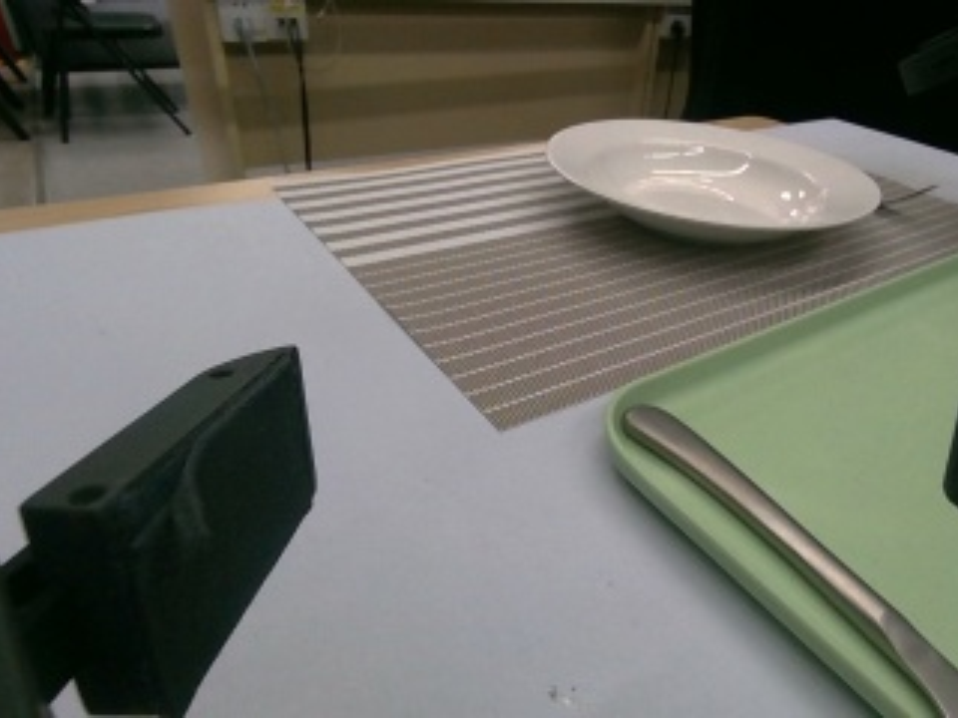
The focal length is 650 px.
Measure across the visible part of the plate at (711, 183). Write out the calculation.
Actual size ≈ 19.7 cm
Opposite edges: (549, 158), (872, 209)
Apparent size = √((872 - 549)² + (209 - 158)²) = 327 px
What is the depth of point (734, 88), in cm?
156.8
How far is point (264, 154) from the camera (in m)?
1.482
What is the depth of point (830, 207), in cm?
39.7
